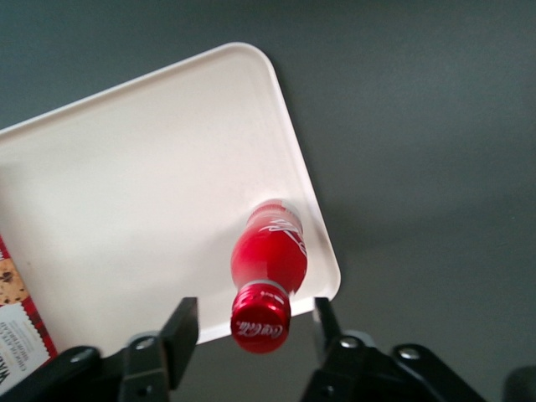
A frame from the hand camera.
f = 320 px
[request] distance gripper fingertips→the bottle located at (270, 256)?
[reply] ~40 mm
